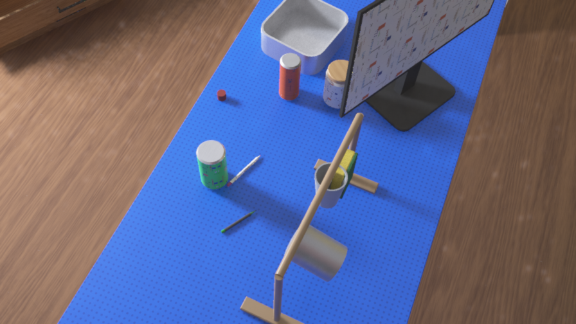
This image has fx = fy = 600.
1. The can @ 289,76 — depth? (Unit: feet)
4.9
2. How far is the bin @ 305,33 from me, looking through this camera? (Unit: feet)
5.6
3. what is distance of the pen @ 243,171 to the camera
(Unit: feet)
4.8
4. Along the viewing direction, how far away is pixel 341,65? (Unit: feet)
4.9
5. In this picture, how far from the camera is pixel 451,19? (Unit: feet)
4.7
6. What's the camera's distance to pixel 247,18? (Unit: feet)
9.3
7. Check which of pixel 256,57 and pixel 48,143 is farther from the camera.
pixel 48,143
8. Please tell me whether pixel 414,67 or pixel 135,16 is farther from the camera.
pixel 135,16
